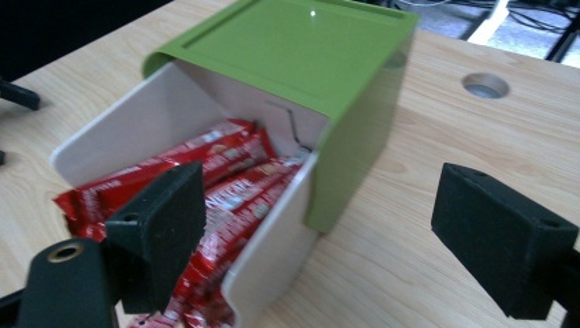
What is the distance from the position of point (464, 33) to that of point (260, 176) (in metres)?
1.830

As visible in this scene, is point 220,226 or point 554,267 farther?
point 220,226

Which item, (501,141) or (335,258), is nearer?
(335,258)

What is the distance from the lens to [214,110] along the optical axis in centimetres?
26.1

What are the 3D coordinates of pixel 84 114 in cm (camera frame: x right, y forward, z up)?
(-25.8, 37.2, 6.4)

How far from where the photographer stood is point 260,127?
25.7cm

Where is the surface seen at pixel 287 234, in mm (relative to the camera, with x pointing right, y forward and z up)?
(0, 164, -38)

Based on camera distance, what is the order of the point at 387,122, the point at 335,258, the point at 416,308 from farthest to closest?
1. the point at 387,122
2. the point at 335,258
3. the point at 416,308

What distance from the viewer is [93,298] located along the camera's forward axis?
48 millimetres

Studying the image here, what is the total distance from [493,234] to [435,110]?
0.290 m

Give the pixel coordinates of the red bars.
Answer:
[226,179]

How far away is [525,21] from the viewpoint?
5.190 ft

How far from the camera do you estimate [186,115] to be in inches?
9.44

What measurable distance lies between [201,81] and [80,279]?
0.674ft

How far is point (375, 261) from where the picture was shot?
22.7cm

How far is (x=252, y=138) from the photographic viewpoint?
0.239m

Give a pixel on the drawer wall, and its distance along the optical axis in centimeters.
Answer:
(266, 252), 14.7 centimeters

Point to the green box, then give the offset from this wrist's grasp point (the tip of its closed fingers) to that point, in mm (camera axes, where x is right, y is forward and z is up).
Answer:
(308, 47), offset (4, 80, 85)

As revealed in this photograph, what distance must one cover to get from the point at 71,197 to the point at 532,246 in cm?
19.4

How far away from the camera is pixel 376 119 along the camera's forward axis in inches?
8.46
